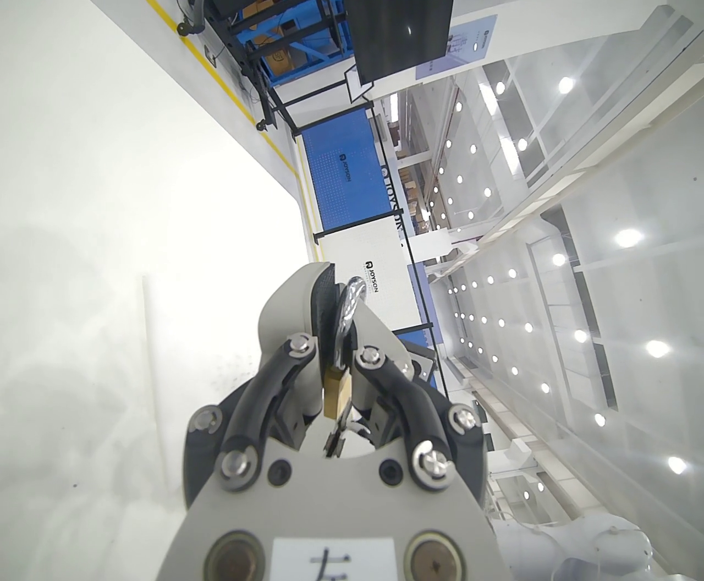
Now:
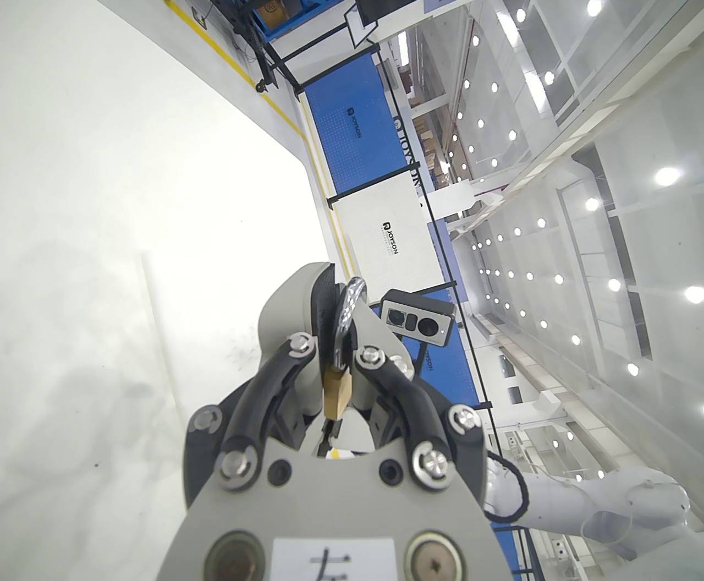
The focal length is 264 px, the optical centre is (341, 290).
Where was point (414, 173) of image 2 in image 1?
[398, 217]
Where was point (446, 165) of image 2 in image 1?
[427, 213]
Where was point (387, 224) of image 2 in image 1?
[369, 263]
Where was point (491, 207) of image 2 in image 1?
[467, 255]
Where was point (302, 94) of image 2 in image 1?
[299, 137]
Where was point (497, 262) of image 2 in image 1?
[471, 307]
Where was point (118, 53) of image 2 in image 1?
[145, 89]
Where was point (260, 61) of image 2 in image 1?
[263, 103]
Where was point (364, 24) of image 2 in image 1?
[361, 83]
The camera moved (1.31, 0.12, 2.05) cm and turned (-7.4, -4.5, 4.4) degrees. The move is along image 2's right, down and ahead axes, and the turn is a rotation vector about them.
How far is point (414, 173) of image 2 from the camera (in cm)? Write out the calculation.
Same point in image 1: (398, 217)
Lens distortion: small
Corrected for the turn = (398, 217) rotated by (7.4, 4.5, -4.4) degrees = (416, 171)
Shift in x = 416 − 414 = 2 px, too small to triangulate
Estimated depth ≈ 303.3 cm
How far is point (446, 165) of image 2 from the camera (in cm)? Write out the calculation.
Same point in image 1: (427, 213)
Lens distortion: small
Corrected for the turn = (427, 213) rotated by (7.4, 4.5, -4.4) degrees = (448, 164)
Shift in x = 448 − 446 = 2 px, too small to triangulate
Estimated depth ≈ 590.7 cm
